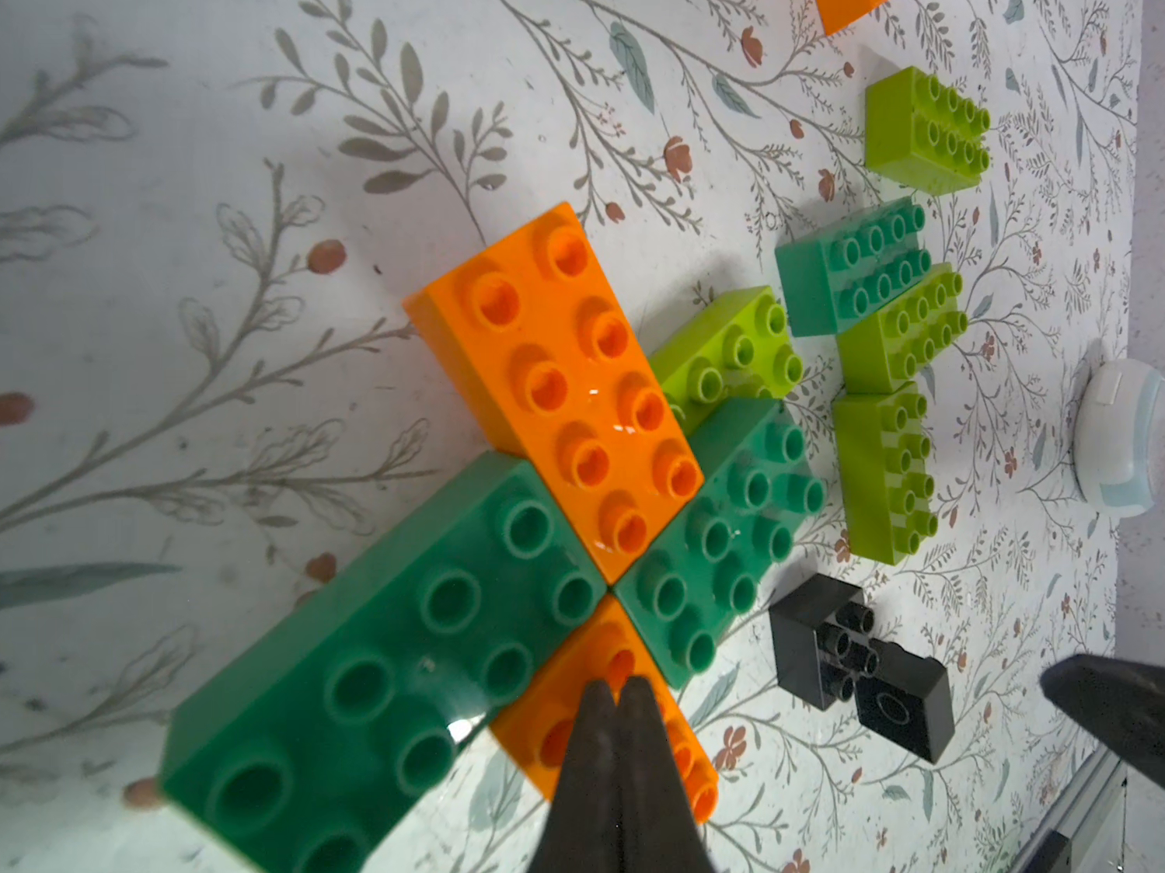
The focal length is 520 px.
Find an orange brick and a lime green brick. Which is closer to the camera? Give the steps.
Orange brick: at (522, 324), depth ≈ 9.0 cm
Lime green brick: at (730, 356), depth ≈ 14.2 cm
Comparison: 9.0 < 14.2
Answer: orange brick
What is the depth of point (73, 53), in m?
0.084
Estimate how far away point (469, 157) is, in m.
0.120
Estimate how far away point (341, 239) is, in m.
0.106
